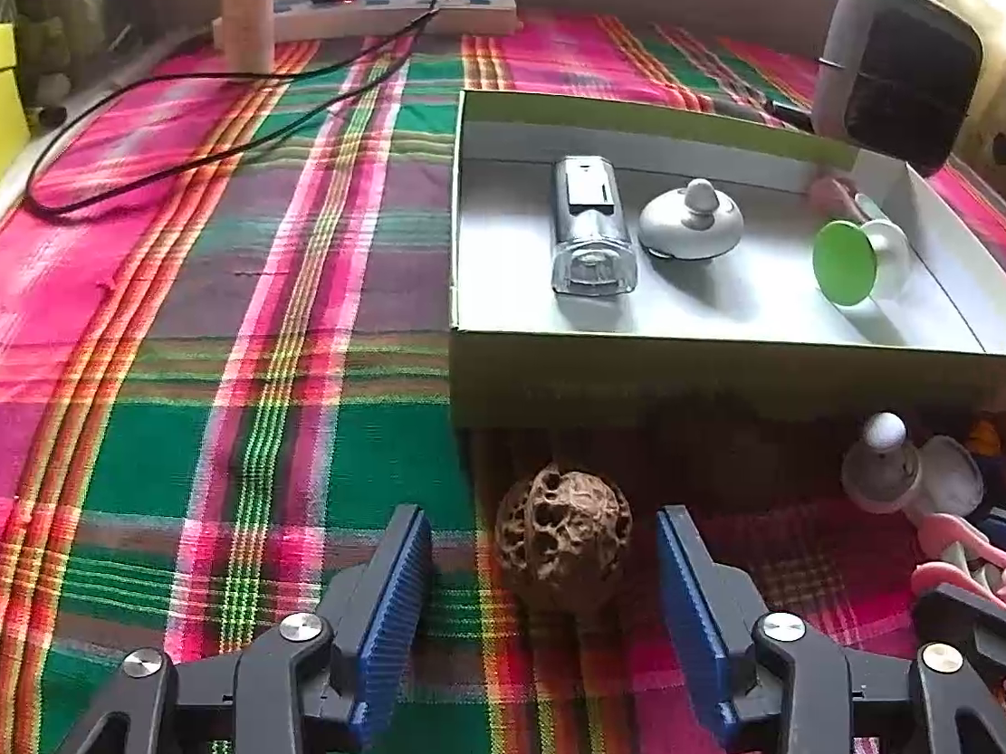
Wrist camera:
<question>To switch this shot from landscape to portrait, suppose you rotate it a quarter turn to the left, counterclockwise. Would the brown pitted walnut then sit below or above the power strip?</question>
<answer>Above</answer>
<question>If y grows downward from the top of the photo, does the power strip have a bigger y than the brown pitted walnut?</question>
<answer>No</answer>
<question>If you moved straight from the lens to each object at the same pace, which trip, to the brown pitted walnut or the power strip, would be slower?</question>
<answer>The power strip</answer>
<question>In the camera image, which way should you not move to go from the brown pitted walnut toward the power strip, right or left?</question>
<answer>Right</answer>
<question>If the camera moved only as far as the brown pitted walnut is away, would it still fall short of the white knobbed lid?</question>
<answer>Yes</answer>
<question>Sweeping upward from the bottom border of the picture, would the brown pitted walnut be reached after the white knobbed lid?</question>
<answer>No</answer>
